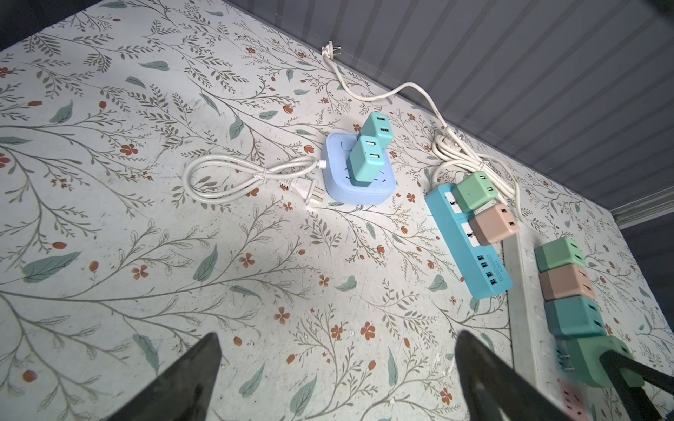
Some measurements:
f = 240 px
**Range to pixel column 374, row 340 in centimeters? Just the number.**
25.2

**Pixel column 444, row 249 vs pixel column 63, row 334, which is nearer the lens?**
pixel column 63, row 334

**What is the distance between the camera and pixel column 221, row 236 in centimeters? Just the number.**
24.3

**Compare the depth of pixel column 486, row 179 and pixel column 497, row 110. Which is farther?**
pixel column 497, row 110

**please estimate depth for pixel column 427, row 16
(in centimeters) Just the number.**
42.6

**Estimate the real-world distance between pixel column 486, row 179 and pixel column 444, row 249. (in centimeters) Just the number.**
10.7

